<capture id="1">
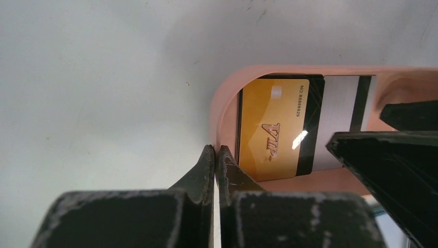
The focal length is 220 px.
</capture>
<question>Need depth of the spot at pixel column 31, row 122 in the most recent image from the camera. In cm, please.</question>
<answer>approx. 14.1 cm</answer>
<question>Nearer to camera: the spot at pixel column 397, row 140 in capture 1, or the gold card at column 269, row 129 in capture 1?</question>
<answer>the spot at pixel column 397, row 140 in capture 1</answer>
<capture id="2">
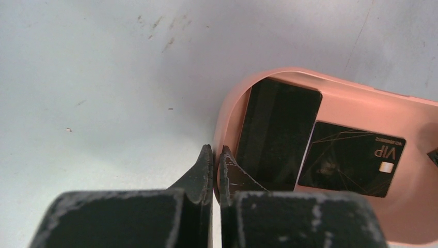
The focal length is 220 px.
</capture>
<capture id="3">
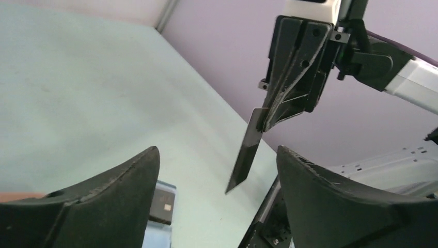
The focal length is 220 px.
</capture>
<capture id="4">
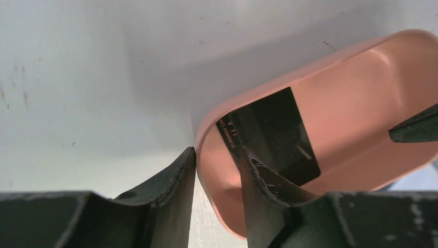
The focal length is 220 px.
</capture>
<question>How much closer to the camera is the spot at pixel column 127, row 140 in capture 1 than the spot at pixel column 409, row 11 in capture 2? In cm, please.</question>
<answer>9.2 cm</answer>
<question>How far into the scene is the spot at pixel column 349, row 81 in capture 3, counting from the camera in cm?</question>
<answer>approx. 66.7 cm</answer>
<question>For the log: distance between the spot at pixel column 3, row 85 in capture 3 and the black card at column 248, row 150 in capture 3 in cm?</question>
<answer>approx. 40.2 cm</answer>
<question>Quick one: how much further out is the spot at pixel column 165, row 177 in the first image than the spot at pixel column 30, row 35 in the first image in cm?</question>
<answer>approx. 4.1 cm</answer>
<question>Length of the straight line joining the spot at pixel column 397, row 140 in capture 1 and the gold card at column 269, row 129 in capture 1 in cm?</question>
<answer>approx. 8.1 cm</answer>
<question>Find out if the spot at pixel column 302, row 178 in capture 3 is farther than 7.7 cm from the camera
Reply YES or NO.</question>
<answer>YES</answer>
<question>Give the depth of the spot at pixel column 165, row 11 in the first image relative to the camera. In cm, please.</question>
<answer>approx. 15.1 cm</answer>
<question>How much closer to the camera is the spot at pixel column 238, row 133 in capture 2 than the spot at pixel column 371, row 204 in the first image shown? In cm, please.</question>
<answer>8.3 cm</answer>
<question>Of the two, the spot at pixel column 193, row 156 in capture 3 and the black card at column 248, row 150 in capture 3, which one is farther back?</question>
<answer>the spot at pixel column 193, row 156 in capture 3</answer>
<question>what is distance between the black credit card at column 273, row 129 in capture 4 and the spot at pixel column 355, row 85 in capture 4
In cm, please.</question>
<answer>approx. 7.9 cm</answer>
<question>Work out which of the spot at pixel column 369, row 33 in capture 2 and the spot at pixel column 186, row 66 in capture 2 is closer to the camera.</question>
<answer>the spot at pixel column 186, row 66 in capture 2</answer>
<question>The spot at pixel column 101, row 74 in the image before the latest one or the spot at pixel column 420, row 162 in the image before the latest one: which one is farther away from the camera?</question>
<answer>the spot at pixel column 101, row 74 in the image before the latest one</answer>
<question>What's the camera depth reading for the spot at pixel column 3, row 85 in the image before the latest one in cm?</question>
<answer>approx. 34.8 cm</answer>
